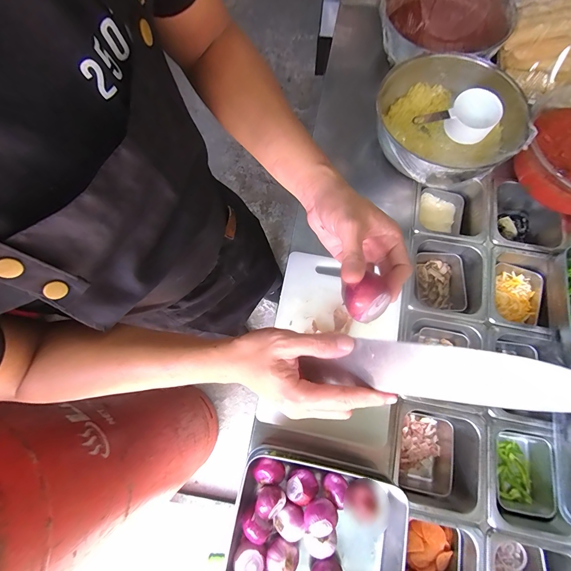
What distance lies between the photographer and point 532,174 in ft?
2.24

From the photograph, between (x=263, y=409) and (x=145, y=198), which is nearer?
(x=145, y=198)

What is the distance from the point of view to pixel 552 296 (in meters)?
0.63

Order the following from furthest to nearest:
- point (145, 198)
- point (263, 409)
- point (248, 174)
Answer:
point (248, 174) > point (263, 409) > point (145, 198)

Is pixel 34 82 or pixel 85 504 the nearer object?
pixel 34 82

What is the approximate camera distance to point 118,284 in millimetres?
308

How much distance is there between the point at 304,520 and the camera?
0.46m

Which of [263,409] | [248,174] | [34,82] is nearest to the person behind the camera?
[34,82]

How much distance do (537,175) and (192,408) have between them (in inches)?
47.45

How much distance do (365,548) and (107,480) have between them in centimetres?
44.7

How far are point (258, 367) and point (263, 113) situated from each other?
289 mm

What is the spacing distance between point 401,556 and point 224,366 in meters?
0.41

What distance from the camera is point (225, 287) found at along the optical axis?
1.976 ft

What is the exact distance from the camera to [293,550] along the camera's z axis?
0.46 meters

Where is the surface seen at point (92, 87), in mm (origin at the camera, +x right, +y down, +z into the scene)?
(-134, -138, 213)

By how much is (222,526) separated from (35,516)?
3.137ft

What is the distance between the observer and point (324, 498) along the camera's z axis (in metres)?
0.46

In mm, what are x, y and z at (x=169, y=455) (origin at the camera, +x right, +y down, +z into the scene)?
(-300, 439, 789)

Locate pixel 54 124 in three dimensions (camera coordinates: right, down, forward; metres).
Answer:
(-0.151, -0.105, 0.200)

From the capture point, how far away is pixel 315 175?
0.34 meters

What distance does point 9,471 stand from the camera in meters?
0.38

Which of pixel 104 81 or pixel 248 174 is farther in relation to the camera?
pixel 248 174

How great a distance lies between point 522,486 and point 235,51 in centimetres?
90.0
